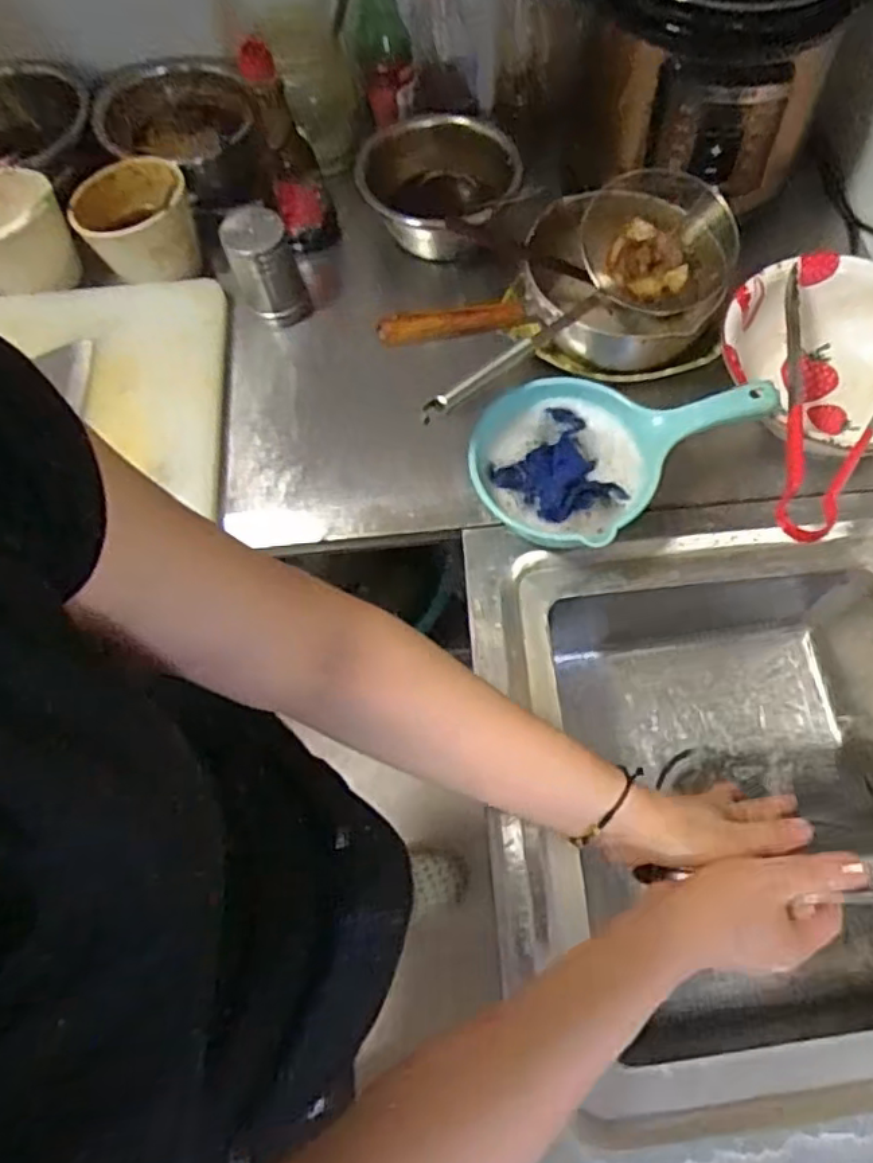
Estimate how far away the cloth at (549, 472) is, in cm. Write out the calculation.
Edge pixels: (549, 407), (609, 510)
Physical span: about 10.4 cm
Apparent span = sqrt((609 - 549)^2 + (510 - 407)^2) = 119 px
Focal length: about 770 px
Depth = focal length * physical span / apparent span = 770 * 10.4 / 119 = 67.3 cm
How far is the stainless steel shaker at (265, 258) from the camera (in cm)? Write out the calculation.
Edge pixels: (240, 207), (287, 326)
Physical span: about 13.1 cm
Apparent span = sqrt((287 - 240)^2 + (326 - 207)^2) = 128 px
Depth = focal length * physical span / apparent span = 770 * 13.1 / 128 = 78.8 cm
